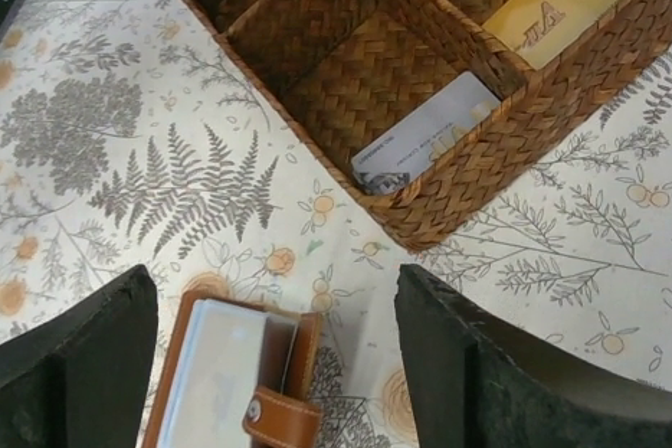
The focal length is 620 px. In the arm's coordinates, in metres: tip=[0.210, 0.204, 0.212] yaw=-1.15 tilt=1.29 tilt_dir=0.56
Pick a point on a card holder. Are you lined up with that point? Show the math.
Card holder: at (230, 391)
Where the gripper would land if it went straight down: (456, 373)
Offset right in the picture ≈ -0.127 m
Offset up in the picture ≈ -0.004 m
Picture right, in the arm's axes = (cos(yaw), sin(yaw)) = (cos(-1.15), sin(-1.15)) = (0.408, -0.913)
Picture up, in the arm's axes = (-sin(yaw), cos(yaw)) = (0.913, 0.408)
Move = offset right * picture right + offset up * picture up = -0.127 * (0.408, -0.913) + (-0.004) * (0.913, 0.408) = (-0.055, 0.114) m
New position = tip + move = (0.210, 0.204) + (-0.055, 0.114) = (0.155, 0.318) m
Length of the move = sqrt((-0.055)^2 + 0.114^2) = 0.127 m
Lined up (within 0.02 m)? 0.127 >= 0.02, so no
